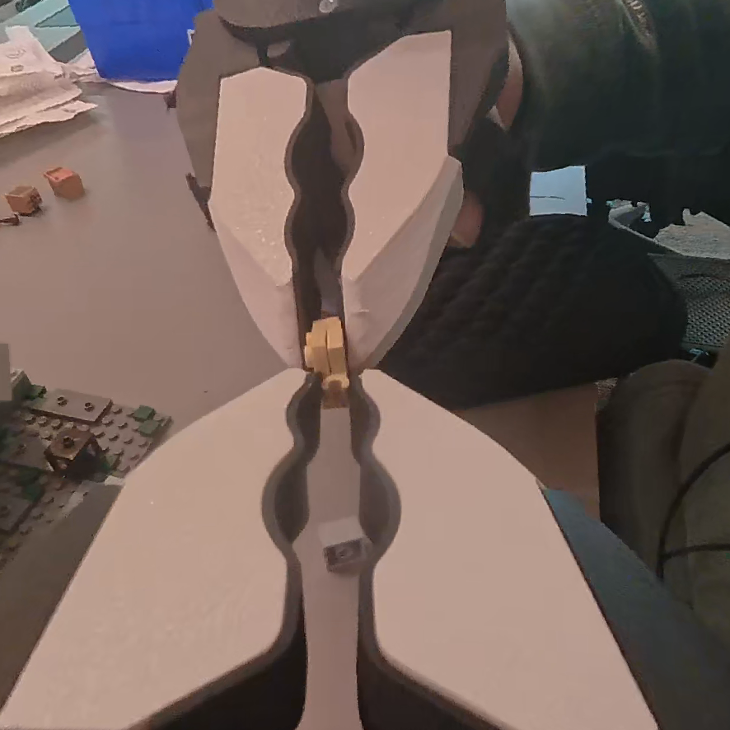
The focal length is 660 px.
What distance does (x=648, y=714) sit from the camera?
0.063 meters

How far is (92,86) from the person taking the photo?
695mm

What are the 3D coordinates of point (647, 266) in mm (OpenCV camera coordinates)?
(143, -48, 352)

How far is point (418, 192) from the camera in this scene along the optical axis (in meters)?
0.159

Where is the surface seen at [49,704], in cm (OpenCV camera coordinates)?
(-3.1, 3.3, 6.1)

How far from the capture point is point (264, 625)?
0.232 feet

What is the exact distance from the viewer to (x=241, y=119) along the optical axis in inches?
7.24

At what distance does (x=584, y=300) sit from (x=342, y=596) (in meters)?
0.189

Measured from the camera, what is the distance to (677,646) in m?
0.071

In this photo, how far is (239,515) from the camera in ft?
0.284

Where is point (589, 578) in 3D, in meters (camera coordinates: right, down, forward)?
(0.027, 0.026, 0.079)

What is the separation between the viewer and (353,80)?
0.179 metres

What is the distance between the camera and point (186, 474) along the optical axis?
0.094 m
